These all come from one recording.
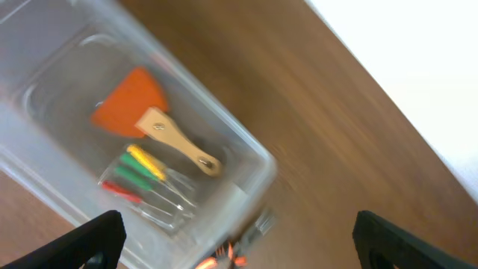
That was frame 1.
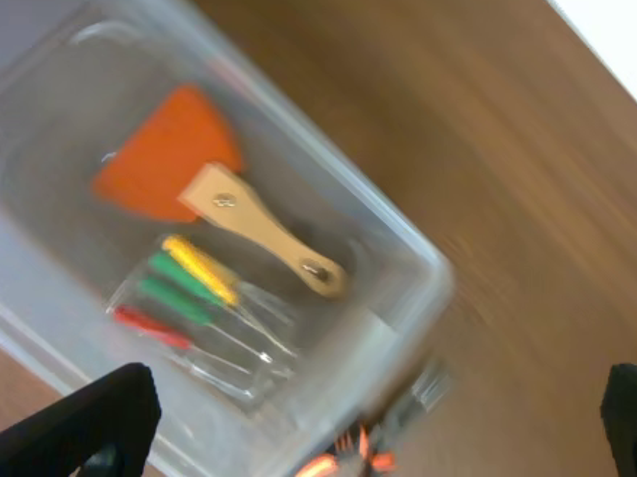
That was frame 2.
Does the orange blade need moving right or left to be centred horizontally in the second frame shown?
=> Right
